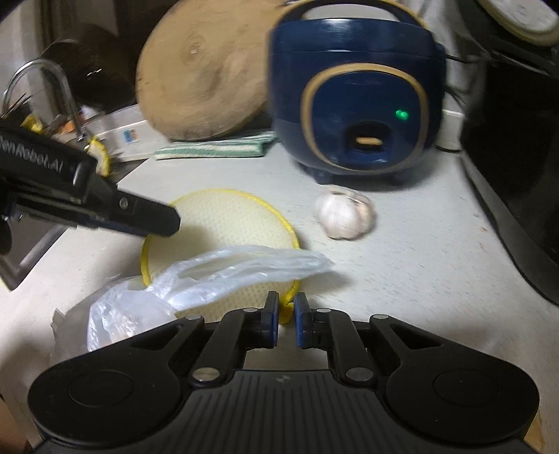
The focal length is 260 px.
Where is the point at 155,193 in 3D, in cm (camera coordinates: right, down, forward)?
(-18.5, -6.1, 34.4)

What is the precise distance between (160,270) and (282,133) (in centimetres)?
20.5

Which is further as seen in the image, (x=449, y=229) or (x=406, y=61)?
(x=449, y=229)

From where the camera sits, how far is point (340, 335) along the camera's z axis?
0.247ft

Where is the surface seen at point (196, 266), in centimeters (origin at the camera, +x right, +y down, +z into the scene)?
(-5.1, 1.8, 14.6)

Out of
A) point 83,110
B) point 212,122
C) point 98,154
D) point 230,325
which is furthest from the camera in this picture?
point 83,110

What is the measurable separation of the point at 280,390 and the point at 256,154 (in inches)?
14.57

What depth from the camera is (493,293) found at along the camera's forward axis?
0.512 ft

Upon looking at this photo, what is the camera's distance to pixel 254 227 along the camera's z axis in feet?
0.55

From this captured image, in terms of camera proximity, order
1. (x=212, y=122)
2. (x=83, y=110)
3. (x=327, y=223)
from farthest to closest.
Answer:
1. (x=83, y=110)
2. (x=212, y=122)
3. (x=327, y=223)

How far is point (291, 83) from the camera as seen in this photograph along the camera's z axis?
22.0cm

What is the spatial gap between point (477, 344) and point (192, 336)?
0.18 metres

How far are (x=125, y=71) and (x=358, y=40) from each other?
1.791ft

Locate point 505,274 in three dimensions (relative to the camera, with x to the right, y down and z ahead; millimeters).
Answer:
(198, 34, 167)

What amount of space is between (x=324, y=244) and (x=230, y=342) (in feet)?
0.54

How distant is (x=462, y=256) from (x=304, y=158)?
7.42 inches

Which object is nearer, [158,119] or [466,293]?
[466,293]

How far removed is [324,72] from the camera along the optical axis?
19.0cm

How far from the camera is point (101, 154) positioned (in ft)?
1.56

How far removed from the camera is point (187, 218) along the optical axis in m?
0.17

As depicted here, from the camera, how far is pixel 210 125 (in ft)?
1.40

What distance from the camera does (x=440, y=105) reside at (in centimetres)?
21.2

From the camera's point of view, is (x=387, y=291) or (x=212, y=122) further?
(x=212, y=122)
